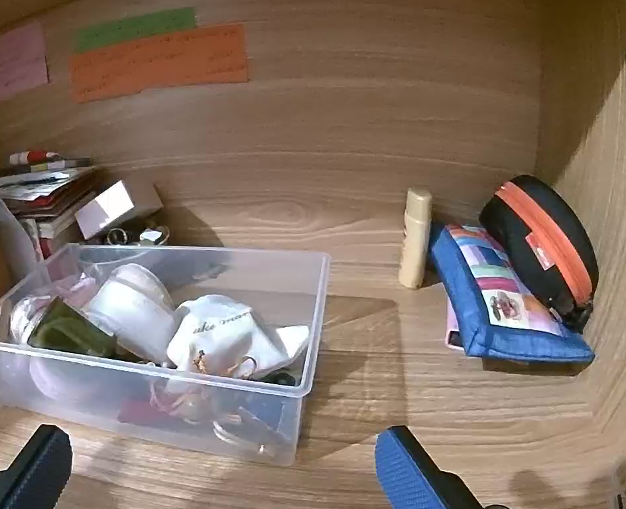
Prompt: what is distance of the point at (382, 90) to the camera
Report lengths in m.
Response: 0.399 meters

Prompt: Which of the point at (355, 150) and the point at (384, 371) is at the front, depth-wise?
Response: the point at (384, 371)

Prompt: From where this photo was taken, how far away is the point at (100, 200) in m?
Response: 0.383 meters

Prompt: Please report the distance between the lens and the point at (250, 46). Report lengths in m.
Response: 0.383 meters

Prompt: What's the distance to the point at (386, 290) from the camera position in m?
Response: 0.431 meters

